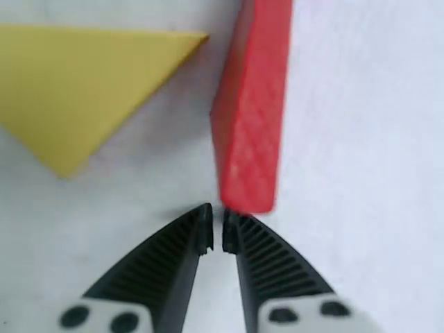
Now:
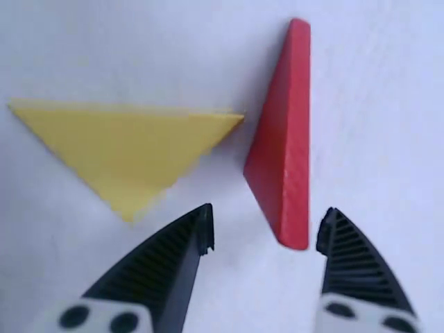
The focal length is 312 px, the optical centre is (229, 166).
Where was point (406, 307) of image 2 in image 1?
on the gripper
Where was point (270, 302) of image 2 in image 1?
hidden
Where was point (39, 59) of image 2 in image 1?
out of view
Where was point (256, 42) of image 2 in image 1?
out of view
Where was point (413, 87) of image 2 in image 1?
out of view
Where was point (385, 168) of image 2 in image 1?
[418, 111]
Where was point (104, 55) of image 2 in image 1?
out of view
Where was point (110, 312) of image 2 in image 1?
on the gripper
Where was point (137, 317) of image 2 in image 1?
on the gripper
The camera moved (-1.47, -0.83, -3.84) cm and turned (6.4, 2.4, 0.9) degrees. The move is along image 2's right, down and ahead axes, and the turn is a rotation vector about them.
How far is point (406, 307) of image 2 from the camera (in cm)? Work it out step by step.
Same point in image 1: it moves with the camera, so can't triangulate
Estimated depth ≈ 8.0 cm
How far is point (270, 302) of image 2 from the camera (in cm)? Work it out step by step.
Same point in image 1: hidden, so can't triangulate
Estimated depth ≈ 16.1 cm
